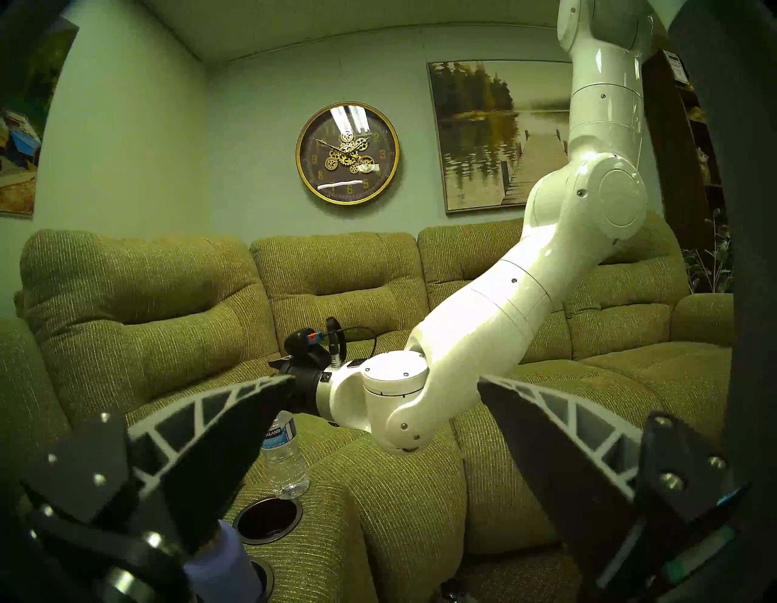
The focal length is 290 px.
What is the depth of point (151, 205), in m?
1.257
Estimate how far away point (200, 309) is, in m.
0.883
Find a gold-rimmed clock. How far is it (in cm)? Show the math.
Pixel: (346, 145)
Opposite edges: (345, 102), (349, 205)
Size in pixels = √((349 − 345)² + (205 − 102)²) = 103 px
Actual size ≈ 59.7 cm
Depth = focal length × actual size ÷ size in pixels = 290 × 59.7 ÷ 103 = 168.1 cm
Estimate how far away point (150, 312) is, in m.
0.726
